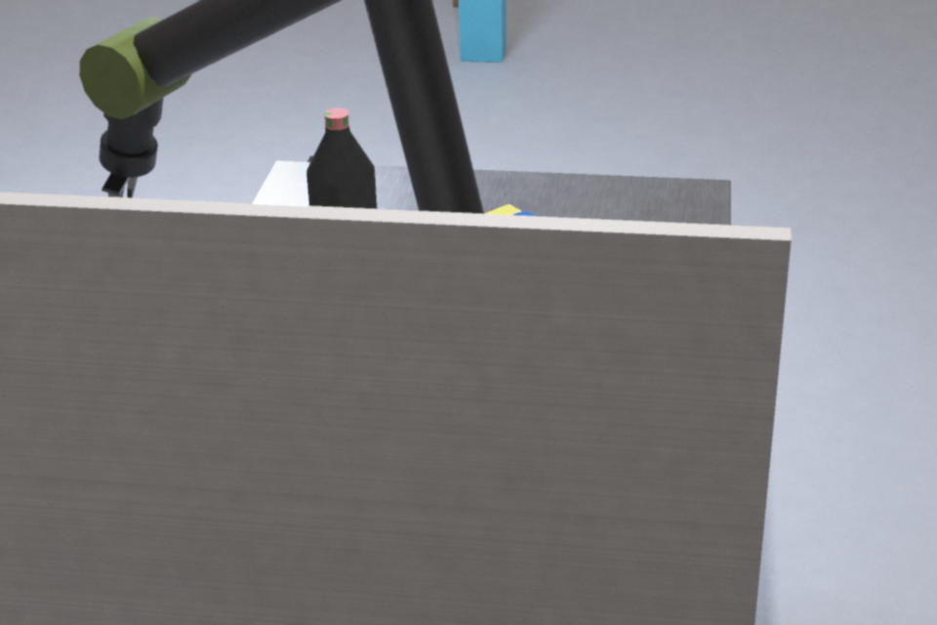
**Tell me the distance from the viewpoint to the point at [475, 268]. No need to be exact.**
~1.2 metres

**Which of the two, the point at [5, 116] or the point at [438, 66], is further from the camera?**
The point at [5, 116]

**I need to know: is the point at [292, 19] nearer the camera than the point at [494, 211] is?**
Yes

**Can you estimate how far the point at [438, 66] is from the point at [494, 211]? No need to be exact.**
~0.7 metres

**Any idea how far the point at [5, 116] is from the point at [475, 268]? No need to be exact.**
~3.5 metres

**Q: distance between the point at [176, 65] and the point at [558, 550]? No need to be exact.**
~0.8 metres

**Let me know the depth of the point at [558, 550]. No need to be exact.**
~1.4 metres

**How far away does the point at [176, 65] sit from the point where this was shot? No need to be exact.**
~1.8 metres

